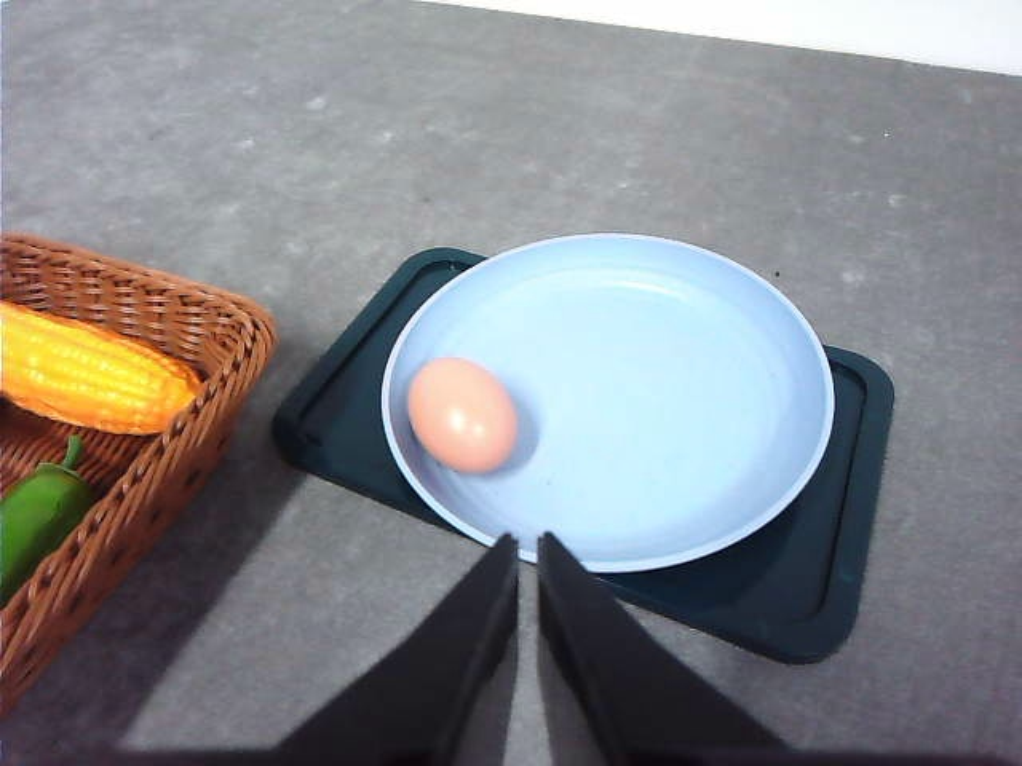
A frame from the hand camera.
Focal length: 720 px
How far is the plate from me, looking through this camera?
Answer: The photo places the plate at a depth of 34.9 cm.
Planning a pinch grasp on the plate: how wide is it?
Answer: From the image, the width of the plate is estimated at 19.2 cm.
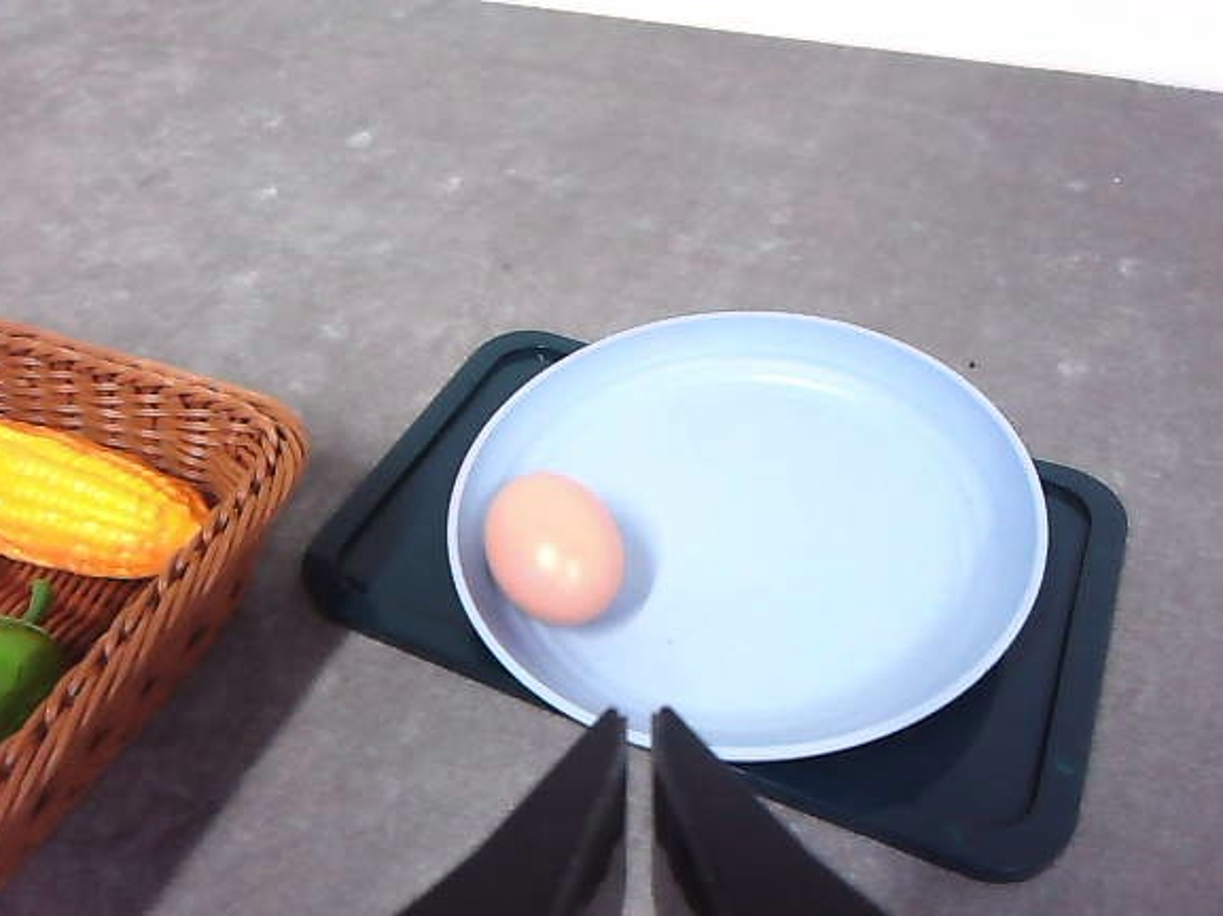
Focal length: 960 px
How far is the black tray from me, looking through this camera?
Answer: The photo places the black tray at a depth of 28.2 cm.
